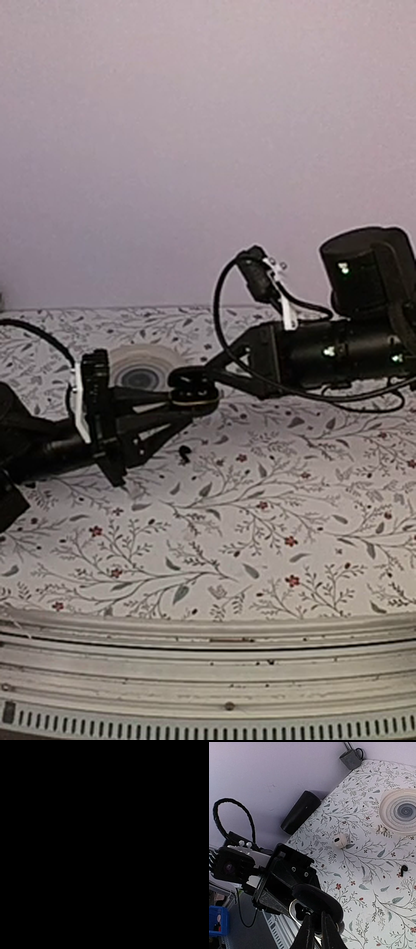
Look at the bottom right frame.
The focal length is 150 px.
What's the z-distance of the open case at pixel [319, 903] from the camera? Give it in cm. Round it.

11 cm.

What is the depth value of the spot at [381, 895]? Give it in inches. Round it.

13 in.

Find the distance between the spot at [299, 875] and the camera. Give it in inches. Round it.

7 in.

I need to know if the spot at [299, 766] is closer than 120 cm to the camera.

Yes.

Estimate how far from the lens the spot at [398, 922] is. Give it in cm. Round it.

27 cm.

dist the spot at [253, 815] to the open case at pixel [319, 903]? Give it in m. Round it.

0.60 m.

